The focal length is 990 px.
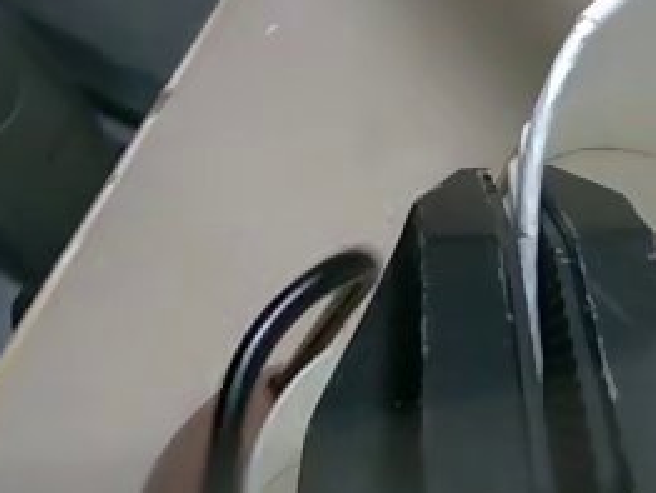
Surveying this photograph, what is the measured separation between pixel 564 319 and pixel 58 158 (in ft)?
1.444

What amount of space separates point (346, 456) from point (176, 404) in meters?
0.242

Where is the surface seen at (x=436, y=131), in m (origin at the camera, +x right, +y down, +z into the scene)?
(0.039, -0.041, 0.348)

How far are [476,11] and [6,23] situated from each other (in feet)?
0.723

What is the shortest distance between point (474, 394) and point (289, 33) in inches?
11.83

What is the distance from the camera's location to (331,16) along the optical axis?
0.357 m

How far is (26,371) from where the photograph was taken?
0.296 m

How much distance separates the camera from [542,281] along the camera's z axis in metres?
0.075

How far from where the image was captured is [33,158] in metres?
0.469

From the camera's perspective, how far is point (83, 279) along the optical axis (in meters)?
0.308

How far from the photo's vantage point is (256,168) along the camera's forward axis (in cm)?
33.2

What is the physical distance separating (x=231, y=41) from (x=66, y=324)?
0.112 meters

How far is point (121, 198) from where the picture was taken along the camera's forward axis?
12.57 inches

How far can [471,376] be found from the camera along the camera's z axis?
0.213ft

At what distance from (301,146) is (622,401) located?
0.280m

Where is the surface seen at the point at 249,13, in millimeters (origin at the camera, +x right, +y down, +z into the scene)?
(-28, -84, 351)

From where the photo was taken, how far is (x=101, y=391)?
298 millimetres

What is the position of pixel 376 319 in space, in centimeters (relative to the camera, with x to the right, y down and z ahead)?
(0.4, 0.5, 7.4)
